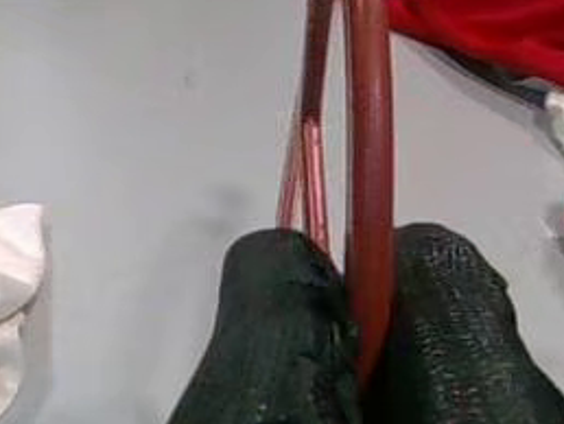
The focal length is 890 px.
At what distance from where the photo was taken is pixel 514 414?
0.210 ft

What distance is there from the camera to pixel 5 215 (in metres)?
0.36

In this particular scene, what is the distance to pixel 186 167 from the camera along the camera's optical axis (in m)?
0.42

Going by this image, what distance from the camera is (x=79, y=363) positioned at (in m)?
0.29

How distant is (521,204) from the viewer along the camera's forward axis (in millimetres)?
391

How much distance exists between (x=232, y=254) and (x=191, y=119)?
0.39 m

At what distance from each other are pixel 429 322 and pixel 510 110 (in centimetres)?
43.0

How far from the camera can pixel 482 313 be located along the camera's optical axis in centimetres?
7.4

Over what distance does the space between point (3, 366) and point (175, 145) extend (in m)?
0.18

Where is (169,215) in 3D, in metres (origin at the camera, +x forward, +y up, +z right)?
(0.377, -0.001, -0.048)

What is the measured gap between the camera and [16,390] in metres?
0.28

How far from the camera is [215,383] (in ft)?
0.22

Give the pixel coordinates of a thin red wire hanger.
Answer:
(370, 106)

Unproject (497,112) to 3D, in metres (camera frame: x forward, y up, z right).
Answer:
(0.480, 0.054, 0.117)
